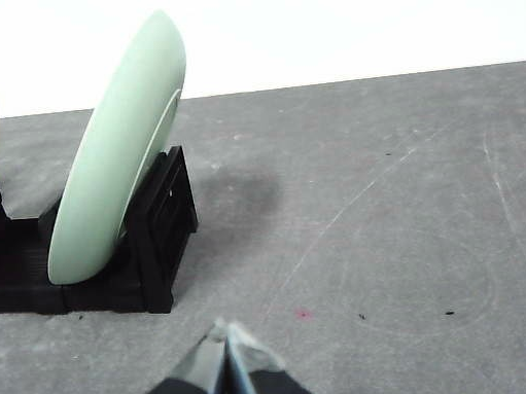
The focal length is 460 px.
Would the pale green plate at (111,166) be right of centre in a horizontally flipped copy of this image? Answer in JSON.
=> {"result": "yes"}
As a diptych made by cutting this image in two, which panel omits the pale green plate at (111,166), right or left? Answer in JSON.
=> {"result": "right"}
